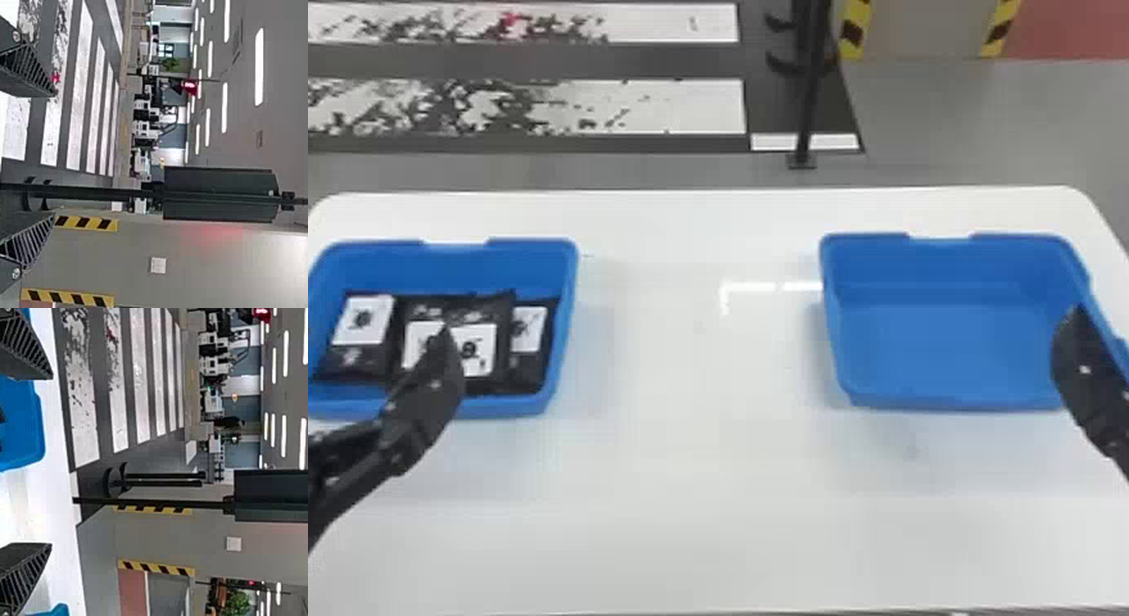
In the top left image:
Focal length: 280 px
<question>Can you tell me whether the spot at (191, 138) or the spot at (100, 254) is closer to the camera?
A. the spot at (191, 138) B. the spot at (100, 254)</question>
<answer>B. the spot at (100, 254)</answer>
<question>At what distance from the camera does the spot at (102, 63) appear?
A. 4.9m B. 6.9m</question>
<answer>A. 4.9m</answer>
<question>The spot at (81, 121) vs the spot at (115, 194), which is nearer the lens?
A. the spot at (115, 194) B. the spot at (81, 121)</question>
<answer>A. the spot at (115, 194)</answer>
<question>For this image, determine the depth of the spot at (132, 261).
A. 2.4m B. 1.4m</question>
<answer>A. 2.4m</answer>
